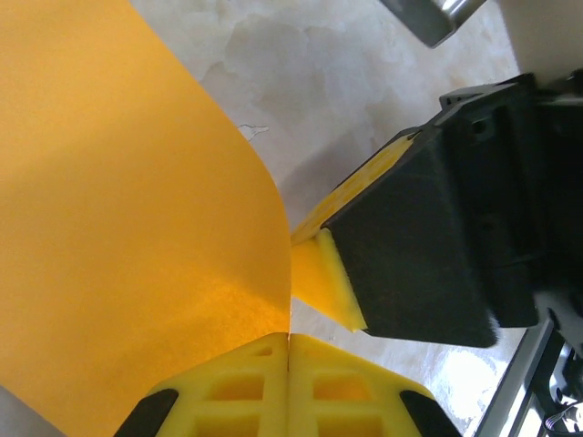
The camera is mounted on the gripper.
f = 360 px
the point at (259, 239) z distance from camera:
151 millimetres
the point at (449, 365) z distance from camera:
206 millimetres
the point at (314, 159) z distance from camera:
170 millimetres
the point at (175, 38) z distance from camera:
140 millimetres
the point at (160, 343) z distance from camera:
125 millimetres
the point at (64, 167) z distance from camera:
115 millimetres
